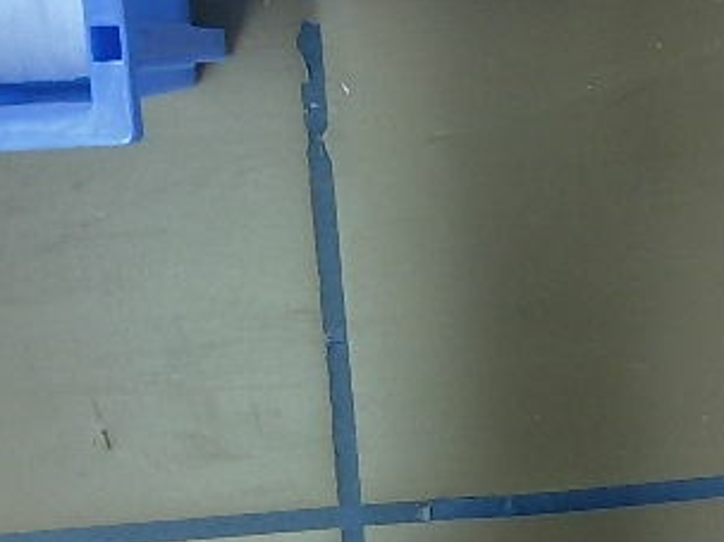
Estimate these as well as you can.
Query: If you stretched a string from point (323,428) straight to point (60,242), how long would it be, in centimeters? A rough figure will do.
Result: about 14 centimeters
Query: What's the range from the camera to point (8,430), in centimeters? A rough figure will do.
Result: about 51 centimeters
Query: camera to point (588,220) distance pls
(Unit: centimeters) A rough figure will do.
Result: about 47 centimeters
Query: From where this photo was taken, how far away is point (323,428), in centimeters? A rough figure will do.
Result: about 50 centimeters
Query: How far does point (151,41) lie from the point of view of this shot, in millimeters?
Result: about 370 millimeters
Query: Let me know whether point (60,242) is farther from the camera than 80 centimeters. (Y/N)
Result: N
